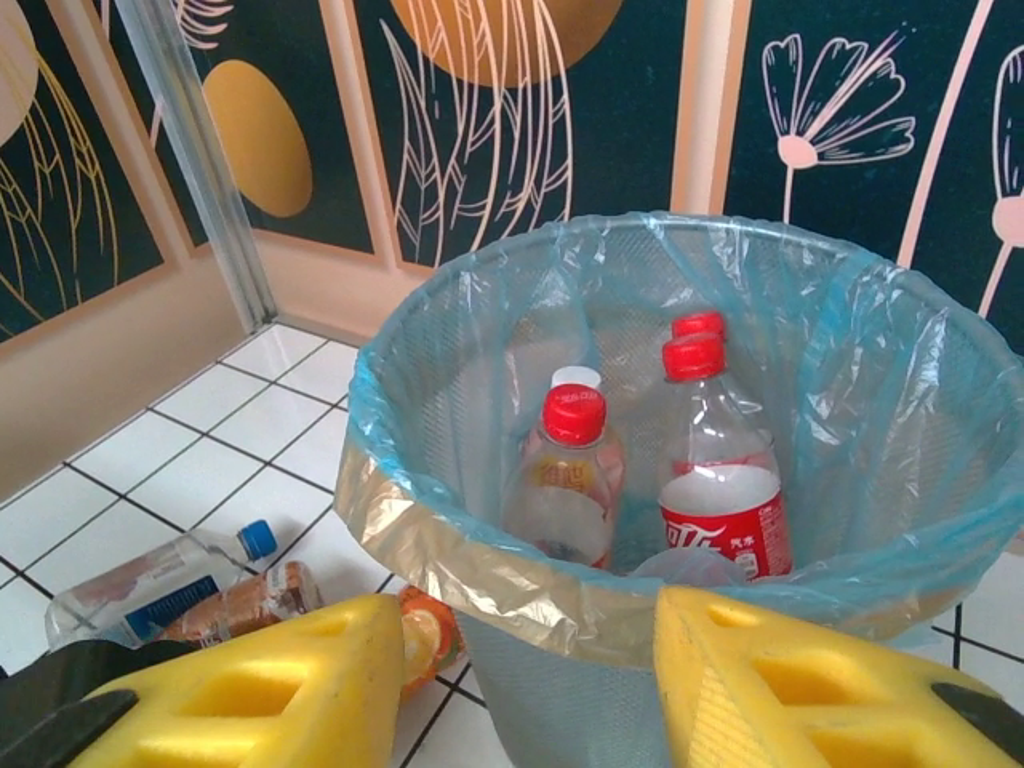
Move the red-capped bottle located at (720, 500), not the camera: which way, horizontally, gets it centred in the image?
left
I'm curious, is the red cap located at (573, 407) narrower than 2.9 in? (Y/N)
Y
